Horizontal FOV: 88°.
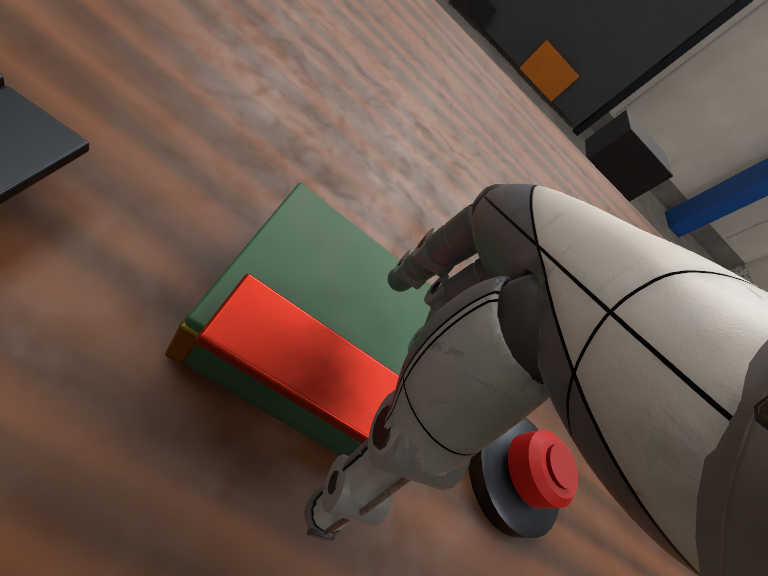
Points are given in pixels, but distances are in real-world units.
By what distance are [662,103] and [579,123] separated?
1006 mm

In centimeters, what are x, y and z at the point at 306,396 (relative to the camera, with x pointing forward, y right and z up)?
(17.9, -3.5, -4.9)

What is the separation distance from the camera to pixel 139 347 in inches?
8.81

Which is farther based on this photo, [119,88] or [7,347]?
[119,88]

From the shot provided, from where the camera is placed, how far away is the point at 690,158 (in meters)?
4.382

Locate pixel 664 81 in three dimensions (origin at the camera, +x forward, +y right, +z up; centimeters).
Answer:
(396.8, 281.5, 207.2)

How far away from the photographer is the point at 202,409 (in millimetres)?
228

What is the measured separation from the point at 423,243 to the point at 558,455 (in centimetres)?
22.5

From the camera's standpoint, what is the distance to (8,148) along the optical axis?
191 mm

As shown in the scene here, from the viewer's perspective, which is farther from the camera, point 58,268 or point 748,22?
point 748,22

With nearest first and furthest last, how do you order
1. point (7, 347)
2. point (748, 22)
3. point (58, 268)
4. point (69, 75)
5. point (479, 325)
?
point (479, 325)
point (7, 347)
point (58, 268)
point (69, 75)
point (748, 22)

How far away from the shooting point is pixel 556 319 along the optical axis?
73 millimetres

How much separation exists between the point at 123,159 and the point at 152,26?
147 mm

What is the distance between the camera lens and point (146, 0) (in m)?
0.339

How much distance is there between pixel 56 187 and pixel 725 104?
5.469 metres

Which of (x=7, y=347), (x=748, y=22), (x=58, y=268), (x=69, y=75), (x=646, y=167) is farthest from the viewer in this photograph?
(x=748, y=22)

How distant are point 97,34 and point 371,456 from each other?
0.368 m

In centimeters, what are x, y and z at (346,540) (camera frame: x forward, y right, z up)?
(24.2, -2.3, -15.5)

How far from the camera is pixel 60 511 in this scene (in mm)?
178

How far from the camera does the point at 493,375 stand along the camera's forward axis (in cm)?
8.4

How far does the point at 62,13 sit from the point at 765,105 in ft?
18.233

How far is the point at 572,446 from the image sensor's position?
40.6 centimetres

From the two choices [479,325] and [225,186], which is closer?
[479,325]
